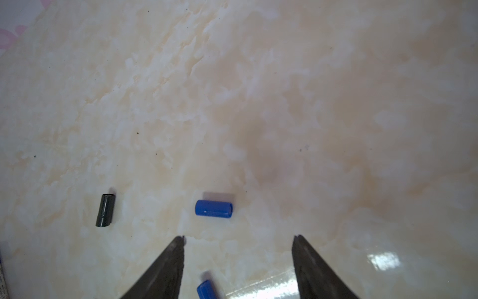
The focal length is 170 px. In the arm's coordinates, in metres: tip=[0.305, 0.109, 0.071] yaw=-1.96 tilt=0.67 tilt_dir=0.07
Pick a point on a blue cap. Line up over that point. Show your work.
Blue cap: pixel (213, 208)
Spot straight below the gripper: (258, 217)
Error right in the image ≈ -0.041 m
Error up in the image ≈ 0.007 m
Image right, in the arm's axes = (cos(yaw), sin(yaw)) = (cos(-1.96), sin(-1.96)) = (-0.379, -0.925)
Image up, in the arm's axes = (-sin(yaw), cos(yaw)) = (0.925, -0.379)
Move = error right × image right + error up × image up = -0.041 × (-0.379, -0.925) + 0.007 × (0.925, -0.379) = (0.022, 0.035) m
Target = tip + move = (0.305, 0.109) + (0.022, 0.035) = (0.327, 0.144) m
Distance to move = √(0.022² + 0.035²) = 0.041 m
Lined up already (within 0.02 m)? 0.041 ≥ 0.02, so no
